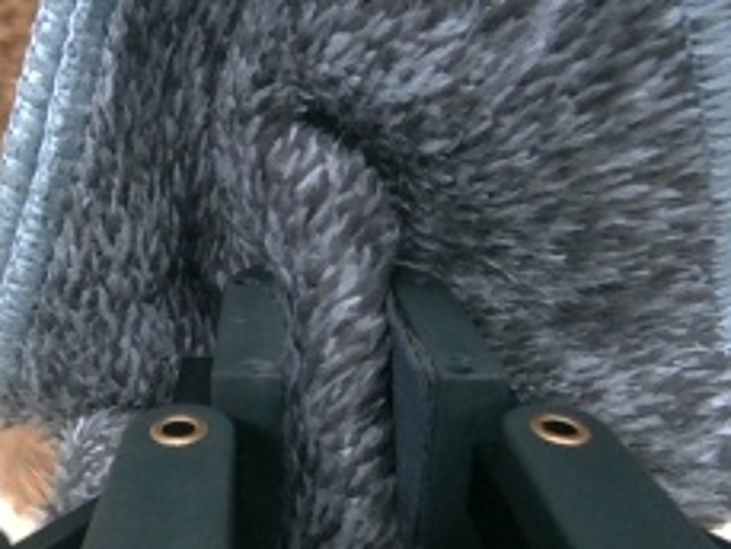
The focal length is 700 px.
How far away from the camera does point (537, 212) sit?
0.095 metres

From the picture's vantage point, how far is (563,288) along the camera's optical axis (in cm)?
10.0

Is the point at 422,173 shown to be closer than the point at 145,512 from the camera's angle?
No

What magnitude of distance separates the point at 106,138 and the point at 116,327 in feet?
0.095

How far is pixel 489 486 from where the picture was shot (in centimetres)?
7.7

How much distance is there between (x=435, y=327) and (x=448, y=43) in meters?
0.035

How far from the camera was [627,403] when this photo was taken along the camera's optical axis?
0.355ft

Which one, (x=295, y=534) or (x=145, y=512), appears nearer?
(x=145, y=512)

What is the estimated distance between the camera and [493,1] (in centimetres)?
8.4

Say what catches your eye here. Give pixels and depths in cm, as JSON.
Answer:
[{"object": "grey fluffy cloth", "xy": [422, 84], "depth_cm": 8.9}]

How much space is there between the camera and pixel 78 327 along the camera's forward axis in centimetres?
9.8

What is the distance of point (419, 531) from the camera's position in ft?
0.270

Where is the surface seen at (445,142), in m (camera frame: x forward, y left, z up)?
(0.091, -0.010, 0.017)

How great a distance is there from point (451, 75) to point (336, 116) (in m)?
0.015

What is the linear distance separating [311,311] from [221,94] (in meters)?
0.032

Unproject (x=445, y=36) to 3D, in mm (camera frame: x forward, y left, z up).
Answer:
(86, -9, 29)

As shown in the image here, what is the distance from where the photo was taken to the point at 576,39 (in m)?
0.085
